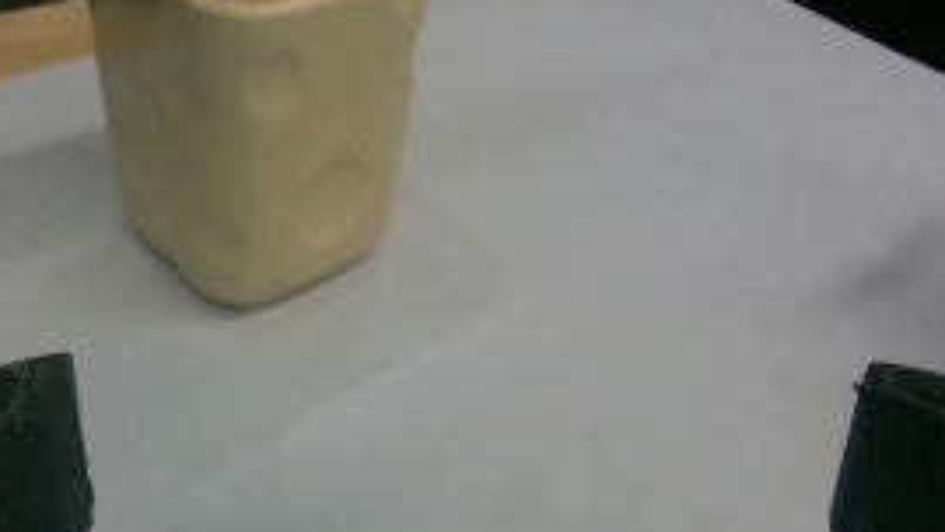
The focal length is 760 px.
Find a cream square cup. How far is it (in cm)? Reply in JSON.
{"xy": [253, 106], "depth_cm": 20.4}
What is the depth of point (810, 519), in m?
0.244
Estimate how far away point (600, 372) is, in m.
0.274
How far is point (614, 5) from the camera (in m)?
0.491
